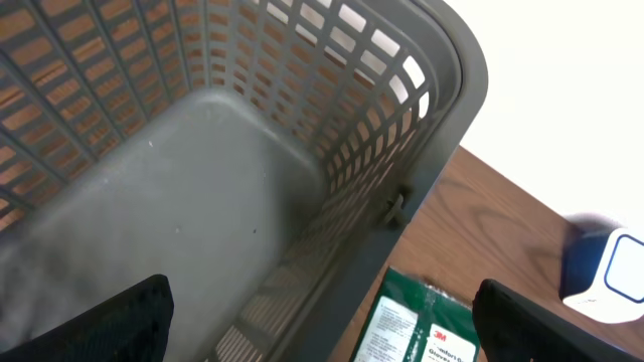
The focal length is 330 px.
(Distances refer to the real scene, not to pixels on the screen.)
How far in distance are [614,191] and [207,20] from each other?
608 mm

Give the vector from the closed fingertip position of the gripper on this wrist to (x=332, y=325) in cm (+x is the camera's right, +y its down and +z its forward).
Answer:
(0.4, 2.8, 4.4)

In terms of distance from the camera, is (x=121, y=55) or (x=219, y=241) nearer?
(x=121, y=55)

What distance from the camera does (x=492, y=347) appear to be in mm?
86

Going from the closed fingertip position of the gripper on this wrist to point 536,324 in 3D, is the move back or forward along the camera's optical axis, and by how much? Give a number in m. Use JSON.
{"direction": "back", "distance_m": 0.027}

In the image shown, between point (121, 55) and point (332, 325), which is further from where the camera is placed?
point (121, 55)

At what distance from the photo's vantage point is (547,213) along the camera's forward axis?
0.567 m

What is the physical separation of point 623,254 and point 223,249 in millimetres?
554

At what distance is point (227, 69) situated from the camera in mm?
422

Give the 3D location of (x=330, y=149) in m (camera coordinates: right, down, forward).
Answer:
(0.008, -0.041, 0.415)

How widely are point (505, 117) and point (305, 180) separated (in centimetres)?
31.9

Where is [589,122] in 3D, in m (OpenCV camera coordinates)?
(0.355, -0.079, 0.433)

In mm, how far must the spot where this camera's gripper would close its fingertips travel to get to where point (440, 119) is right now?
149

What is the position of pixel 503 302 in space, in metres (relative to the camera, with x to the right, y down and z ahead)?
(0.045, 0.030, 0.081)

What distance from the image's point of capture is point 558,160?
0.497 metres

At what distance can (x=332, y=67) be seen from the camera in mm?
325

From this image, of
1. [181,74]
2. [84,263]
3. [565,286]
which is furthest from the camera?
[565,286]

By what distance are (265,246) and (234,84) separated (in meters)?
0.220

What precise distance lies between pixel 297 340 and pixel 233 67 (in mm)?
362

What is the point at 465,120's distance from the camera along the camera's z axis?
0.203 meters

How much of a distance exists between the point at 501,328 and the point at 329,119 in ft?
1.055

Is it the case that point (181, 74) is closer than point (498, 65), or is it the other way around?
point (181, 74)

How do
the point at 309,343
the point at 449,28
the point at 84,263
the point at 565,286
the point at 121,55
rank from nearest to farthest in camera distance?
1. the point at 309,343
2. the point at 449,28
3. the point at 121,55
4. the point at 84,263
5. the point at 565,286

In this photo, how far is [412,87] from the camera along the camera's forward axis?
0.270 meters

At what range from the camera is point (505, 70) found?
442mm

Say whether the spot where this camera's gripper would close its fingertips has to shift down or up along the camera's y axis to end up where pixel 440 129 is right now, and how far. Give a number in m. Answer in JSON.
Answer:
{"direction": "up", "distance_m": 0.065}

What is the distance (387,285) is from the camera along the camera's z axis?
0.432 metres
